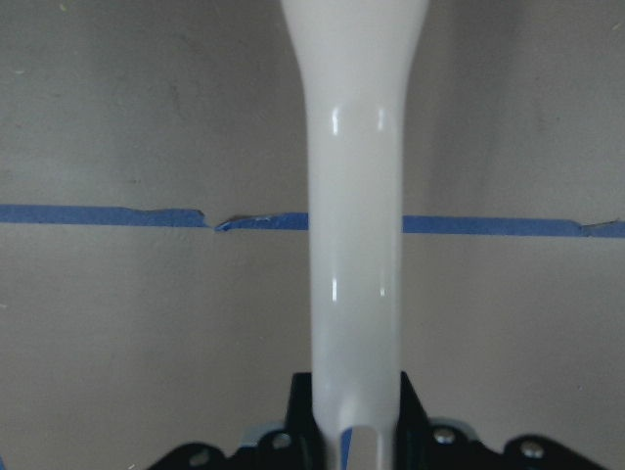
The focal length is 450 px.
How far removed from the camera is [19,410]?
0.287 m

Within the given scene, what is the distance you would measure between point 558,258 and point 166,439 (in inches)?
10.58

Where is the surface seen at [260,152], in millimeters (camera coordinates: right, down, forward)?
(-24, -38, 210)

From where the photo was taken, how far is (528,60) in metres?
0.192

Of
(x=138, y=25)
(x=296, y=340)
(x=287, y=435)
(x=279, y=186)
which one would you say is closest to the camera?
(x=287, y=435)

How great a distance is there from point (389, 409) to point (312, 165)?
0.070 m

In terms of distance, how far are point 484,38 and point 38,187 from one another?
211 millimetres

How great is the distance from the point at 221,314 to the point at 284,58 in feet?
0.462

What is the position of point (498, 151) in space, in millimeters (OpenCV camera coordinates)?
(87, -39, 212)

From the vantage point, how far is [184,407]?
0.291 m

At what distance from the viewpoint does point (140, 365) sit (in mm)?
272

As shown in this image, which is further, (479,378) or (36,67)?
(479,378)

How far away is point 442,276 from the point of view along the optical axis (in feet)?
0.806

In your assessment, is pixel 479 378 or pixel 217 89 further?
pixel 479 378

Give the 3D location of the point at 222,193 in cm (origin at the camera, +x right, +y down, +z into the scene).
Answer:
(-4.3, -2.0, 21.9)

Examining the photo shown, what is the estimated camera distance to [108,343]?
0.861 feet

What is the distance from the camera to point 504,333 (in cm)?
26.7

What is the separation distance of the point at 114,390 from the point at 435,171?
0.754ft

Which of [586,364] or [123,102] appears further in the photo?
[586,364]

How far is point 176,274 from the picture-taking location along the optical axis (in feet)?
0.790

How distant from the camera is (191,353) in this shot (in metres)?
0.268

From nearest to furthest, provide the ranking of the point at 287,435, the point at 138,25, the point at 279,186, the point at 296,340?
the point at 287,435
the point at 138,25
the point at 279,186
the point at 296,340

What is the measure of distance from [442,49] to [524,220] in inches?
3.84
